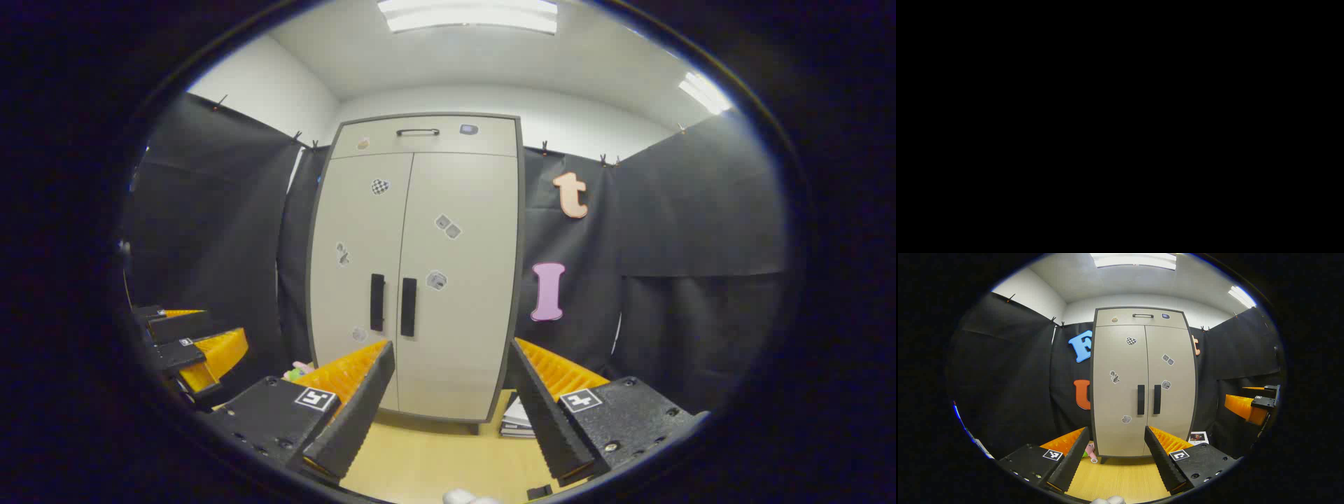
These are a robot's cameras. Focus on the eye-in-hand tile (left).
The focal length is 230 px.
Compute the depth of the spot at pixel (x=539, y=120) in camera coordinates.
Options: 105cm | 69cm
105cm
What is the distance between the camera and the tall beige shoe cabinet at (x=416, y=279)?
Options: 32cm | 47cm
47cm
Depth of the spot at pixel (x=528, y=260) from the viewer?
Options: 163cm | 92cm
92cm
